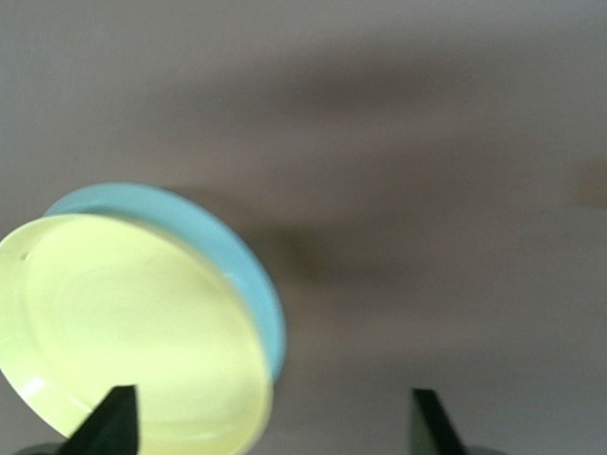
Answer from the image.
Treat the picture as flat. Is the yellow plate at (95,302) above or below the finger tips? In the picture, the yellow plate at (95,302) is above the finger tips.
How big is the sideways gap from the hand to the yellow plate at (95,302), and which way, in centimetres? 11.3 cm to the left or so.
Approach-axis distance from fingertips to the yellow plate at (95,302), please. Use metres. Something like 0.128 m.
